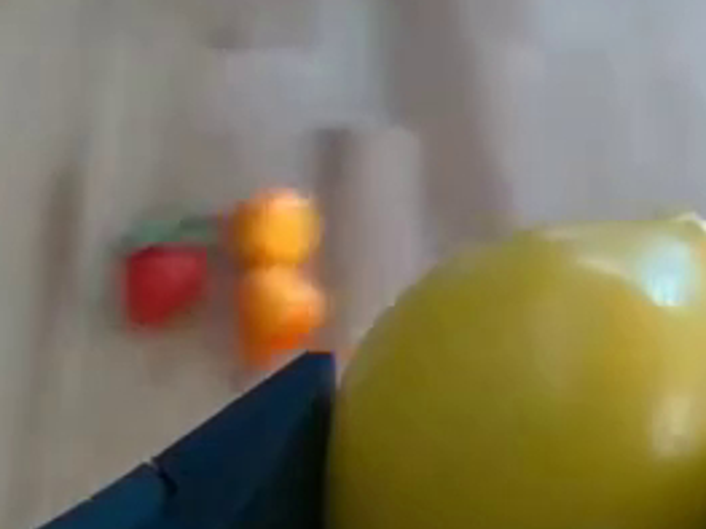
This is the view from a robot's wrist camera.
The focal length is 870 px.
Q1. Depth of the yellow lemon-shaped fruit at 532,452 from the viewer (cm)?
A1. 7.7 centimetres

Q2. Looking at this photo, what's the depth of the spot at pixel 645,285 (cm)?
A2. 8.2 centimetres

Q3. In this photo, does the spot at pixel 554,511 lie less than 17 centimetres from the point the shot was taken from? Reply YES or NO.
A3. YES

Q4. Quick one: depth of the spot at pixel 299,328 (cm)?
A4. 30.8 centimetres

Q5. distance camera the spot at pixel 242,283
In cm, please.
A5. 31.5 centimetres

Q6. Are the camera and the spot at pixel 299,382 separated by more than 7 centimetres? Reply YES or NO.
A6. YES

